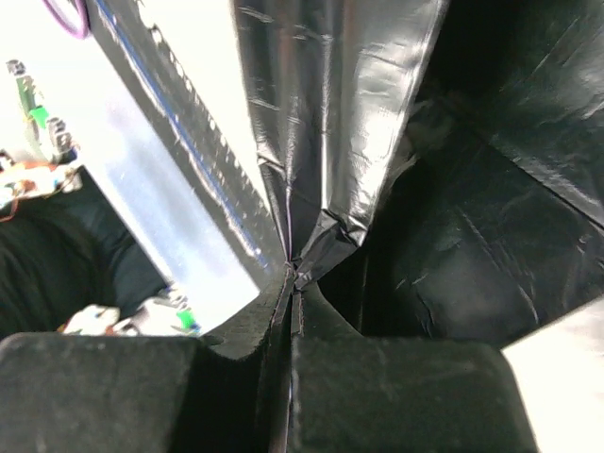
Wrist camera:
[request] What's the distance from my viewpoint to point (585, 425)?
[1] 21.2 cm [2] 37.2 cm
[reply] [1] 21.2 cm
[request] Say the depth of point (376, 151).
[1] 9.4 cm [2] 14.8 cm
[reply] [2] 14.8 cm
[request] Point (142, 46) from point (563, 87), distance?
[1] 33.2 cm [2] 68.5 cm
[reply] [1] 33.2 cm
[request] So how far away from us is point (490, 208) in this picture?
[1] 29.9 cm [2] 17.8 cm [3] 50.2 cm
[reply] [2] 17.8 cm
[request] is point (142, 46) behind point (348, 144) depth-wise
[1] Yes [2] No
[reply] [1] Yes
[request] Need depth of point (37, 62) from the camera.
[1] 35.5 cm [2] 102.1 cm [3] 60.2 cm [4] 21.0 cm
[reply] [3] 60.2 cm
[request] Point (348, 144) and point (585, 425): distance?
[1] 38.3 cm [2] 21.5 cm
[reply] [2] 21.5 cm
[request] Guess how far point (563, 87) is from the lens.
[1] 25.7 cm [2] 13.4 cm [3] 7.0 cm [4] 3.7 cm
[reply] [2] 13.4 cm
